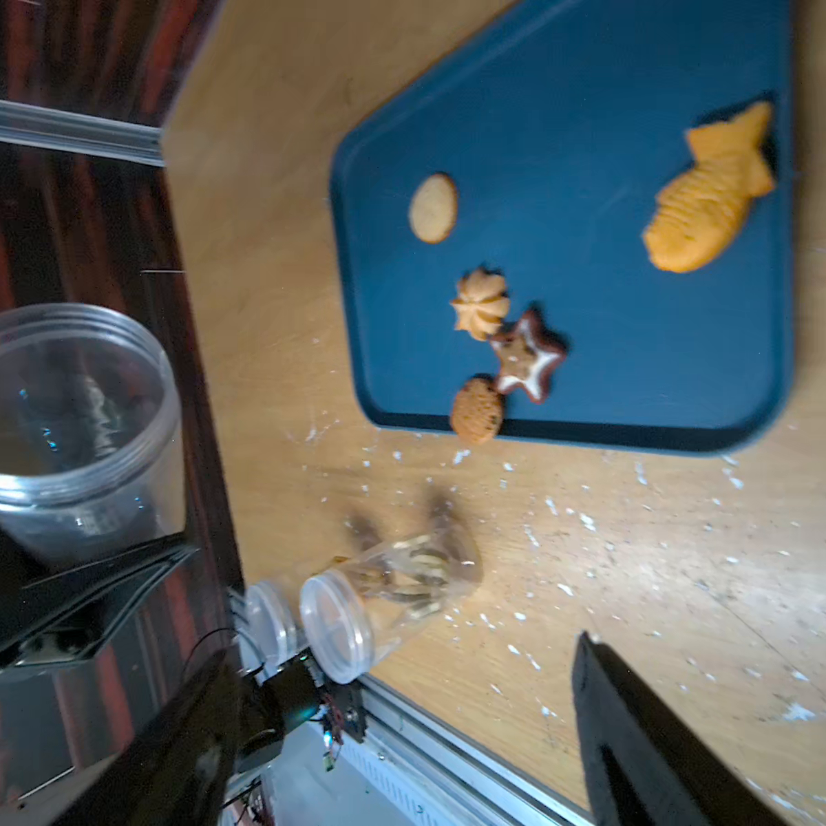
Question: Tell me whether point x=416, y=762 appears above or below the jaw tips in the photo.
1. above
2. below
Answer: 2

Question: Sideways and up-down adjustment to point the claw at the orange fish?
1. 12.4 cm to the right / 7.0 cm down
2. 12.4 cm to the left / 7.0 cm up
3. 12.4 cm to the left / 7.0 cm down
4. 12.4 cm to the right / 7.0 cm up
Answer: 4

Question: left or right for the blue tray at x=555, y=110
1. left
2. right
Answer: 2

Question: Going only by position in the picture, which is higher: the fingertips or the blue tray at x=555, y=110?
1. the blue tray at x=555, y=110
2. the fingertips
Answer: 1

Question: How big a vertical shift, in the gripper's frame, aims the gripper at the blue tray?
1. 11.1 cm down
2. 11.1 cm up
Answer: 2

